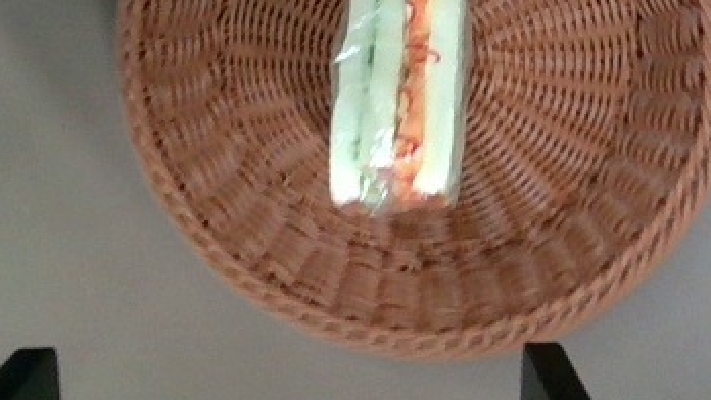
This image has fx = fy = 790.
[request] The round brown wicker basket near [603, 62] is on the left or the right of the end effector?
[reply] Right.
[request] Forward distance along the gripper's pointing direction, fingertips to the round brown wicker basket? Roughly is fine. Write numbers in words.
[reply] Twenty-four centimetres.
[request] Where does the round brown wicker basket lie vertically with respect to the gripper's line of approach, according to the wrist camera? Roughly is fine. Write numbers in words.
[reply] Up three centimetres.
